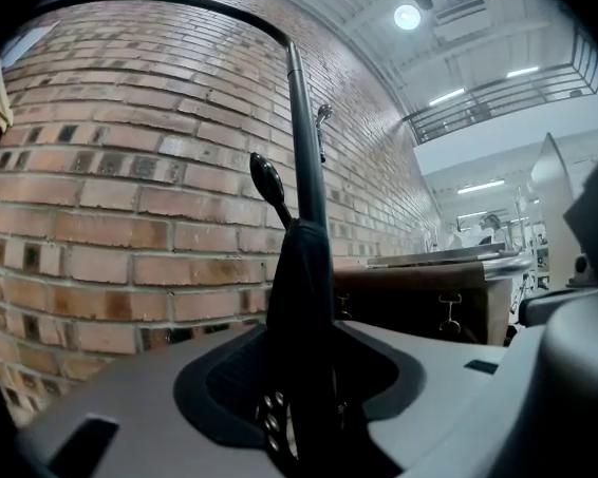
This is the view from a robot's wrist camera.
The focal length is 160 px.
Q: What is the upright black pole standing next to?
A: The upright black pole is next to a brick wall.
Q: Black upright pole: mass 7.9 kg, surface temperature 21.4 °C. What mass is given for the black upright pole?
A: 7.9 kg
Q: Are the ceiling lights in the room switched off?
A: No, the ceiling lights are lit.
Q: What is the depth separation between the spot at (x=266, y=175) and the spot at pixel (x=446, y=213), the farther of the two? Give it in millimetres. Roughly is fine.
A: 3718 mm
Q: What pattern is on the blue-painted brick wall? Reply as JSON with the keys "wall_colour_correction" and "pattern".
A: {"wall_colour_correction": "the brick wall is not painted blue; its bricks are reddish-brown and tan", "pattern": "rows of rectangular bricks with pale mortar lines"}
